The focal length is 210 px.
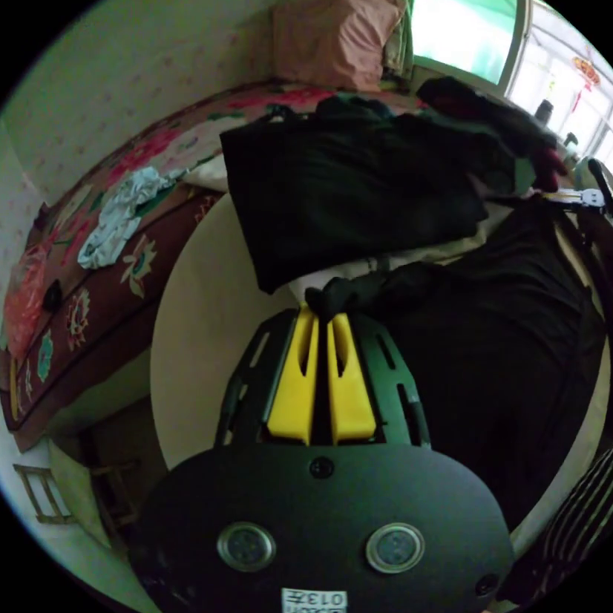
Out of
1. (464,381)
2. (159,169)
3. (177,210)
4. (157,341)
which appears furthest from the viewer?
(159,169)

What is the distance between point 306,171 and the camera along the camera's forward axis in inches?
9.54

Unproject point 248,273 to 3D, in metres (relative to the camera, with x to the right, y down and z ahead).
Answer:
(-0.090, -0.051, 0.314)

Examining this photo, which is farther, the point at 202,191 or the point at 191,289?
the point at 202,191

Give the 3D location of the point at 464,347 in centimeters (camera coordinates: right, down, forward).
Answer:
(22.2, 5.9, 23.8)

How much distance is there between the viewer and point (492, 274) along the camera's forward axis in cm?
27.0

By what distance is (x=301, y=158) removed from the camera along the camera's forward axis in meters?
0.248

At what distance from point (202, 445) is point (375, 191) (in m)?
0.416

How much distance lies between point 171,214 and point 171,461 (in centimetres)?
58.6

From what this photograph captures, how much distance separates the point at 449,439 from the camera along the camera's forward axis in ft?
0.638

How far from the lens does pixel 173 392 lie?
0.827 ft

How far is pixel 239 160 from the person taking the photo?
25.6cm

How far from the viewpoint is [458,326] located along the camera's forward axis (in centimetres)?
24.8

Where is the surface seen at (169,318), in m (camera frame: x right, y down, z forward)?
(-0.222, 0.019, 0.298)

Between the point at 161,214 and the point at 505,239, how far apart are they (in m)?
0.882

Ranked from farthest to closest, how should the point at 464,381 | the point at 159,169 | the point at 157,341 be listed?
the point at 159,169 > the point at 157,341 > the point at 464,381

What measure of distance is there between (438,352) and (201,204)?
2.081 ft

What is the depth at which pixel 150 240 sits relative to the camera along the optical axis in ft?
1.522

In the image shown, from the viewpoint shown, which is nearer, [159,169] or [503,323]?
[503,323]

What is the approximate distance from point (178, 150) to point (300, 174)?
3.297 ft

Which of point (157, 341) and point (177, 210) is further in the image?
point (177, 210)

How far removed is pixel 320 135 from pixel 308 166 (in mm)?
77

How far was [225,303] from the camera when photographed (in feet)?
0.977
